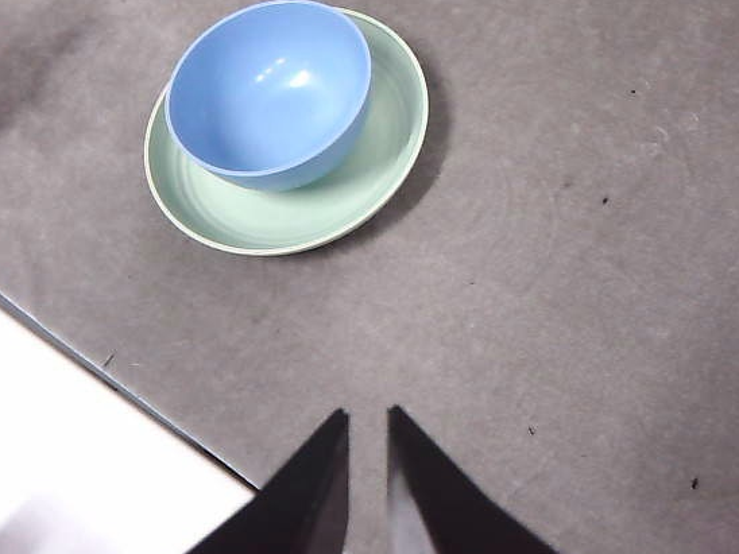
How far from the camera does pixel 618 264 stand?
1.171ft

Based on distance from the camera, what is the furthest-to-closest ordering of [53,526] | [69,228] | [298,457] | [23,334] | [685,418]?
[69,228], [23,334], [53,526], [685,418], [298,457]

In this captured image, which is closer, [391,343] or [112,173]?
[391,343]

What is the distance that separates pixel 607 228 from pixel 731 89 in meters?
0.12

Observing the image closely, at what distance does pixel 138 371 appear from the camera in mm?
389

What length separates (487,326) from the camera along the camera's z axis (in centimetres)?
35.7

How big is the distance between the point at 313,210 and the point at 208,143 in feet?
0.28

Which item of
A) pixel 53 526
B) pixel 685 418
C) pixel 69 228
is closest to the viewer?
pixel 685 418

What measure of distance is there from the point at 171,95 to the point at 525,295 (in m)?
0.26

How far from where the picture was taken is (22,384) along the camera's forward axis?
0.40m

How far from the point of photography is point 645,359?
334mm

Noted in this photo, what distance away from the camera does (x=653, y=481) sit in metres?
0.31

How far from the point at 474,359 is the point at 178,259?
21.1cm

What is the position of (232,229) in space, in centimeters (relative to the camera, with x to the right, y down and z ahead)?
(-9.3, -3.2, 41.3)

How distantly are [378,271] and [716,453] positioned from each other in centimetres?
20.8

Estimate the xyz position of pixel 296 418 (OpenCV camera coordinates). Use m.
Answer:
(-0.043, 0.084, 0.358)

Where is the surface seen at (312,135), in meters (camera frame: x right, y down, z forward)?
(-0.040, -0.098, 0.421)

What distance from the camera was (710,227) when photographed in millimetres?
356

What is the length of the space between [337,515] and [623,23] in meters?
0.42

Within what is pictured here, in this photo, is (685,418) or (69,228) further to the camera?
(69,228)

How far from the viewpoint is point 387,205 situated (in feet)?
1.31

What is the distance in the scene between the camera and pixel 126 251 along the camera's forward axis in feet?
1.40

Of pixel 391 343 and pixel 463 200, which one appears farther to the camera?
pixel 463 200
